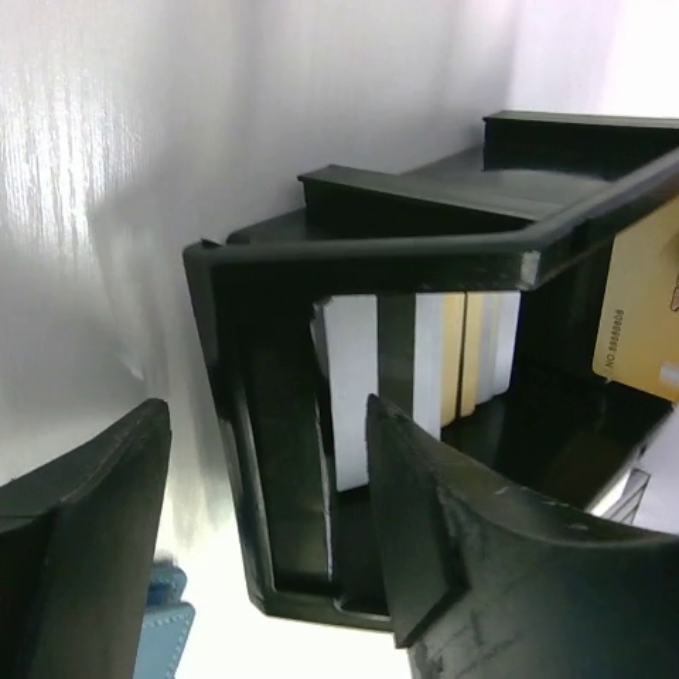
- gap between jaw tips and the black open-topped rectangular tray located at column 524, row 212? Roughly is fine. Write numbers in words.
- seventy-nine millimetres
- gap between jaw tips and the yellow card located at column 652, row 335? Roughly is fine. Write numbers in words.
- one hundred forty-seven millimetres
